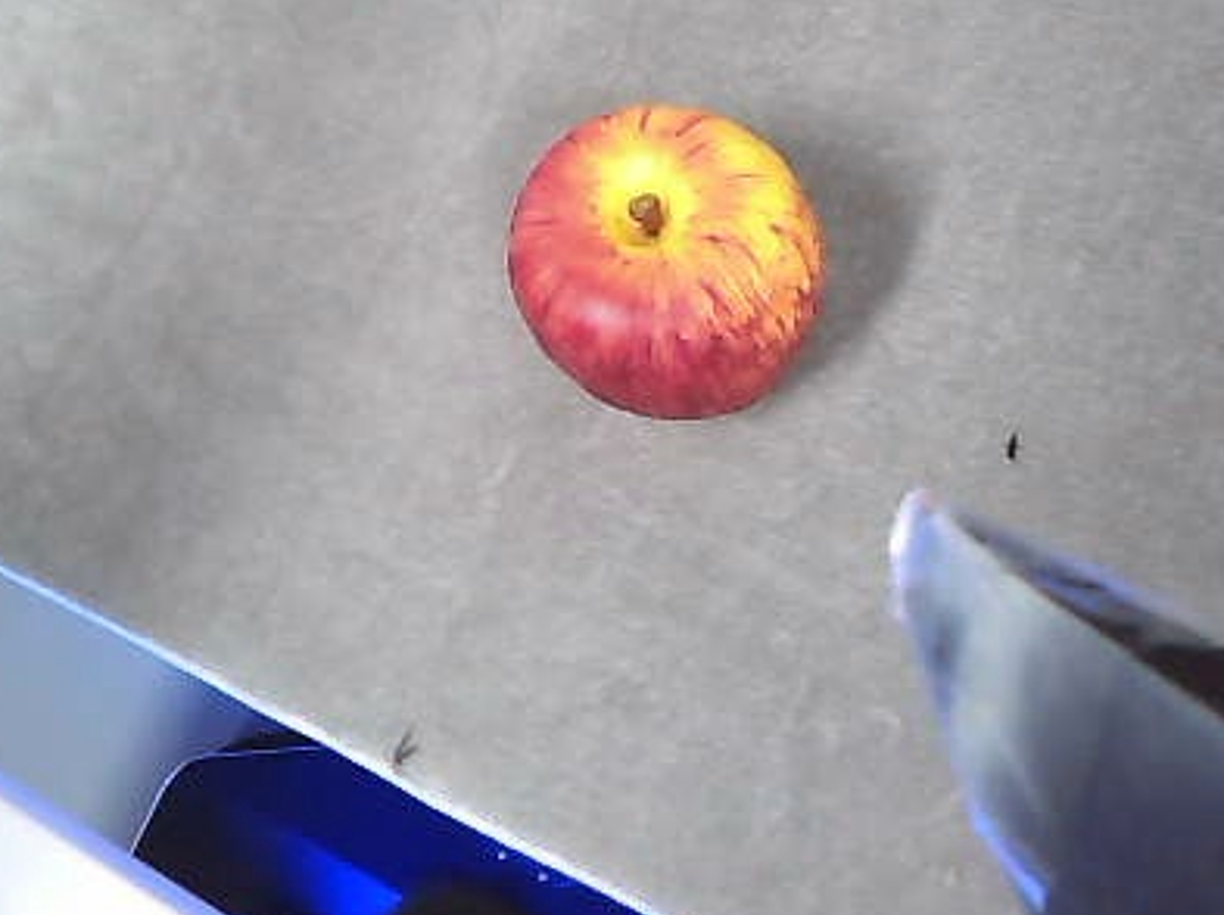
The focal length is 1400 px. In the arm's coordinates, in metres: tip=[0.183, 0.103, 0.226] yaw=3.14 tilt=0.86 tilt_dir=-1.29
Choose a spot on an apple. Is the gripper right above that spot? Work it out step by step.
Apple: at (668, 241)
Going straight down, the gripper lands at: (705, 766)
Gap right in the image ≈ 0.008 m (measured in the arm's xy plane; from this camera angle, the point appears left of the landing spot)
Gap up in the image ≈ 0.102 m
Image right, in the arm's axes = (cos(yaw), sin(yaw)) = (cos(3.14), sin(3.14)) = (-1.000, 0.002)
Image up, in the arm's axes = (-sin(yaw), cos(yaw)) = (-0.002, -1.000)
Move = gap right × image right + gap up × image up = 0.008 × (-1.000, 0.002) + 0.102 × (-0.002, -1.000) = (-0.008, -0.102) m
Goal = tip + move = (0.183, 0.103) + (-0.008, -0.102) = (0.175, 0.001) m
Length of the move = √((-0.008)² + (-0.102)²) = 0.102 m
Lined up (within 0.02 m)? 0.102 ≥ 0.02, so no
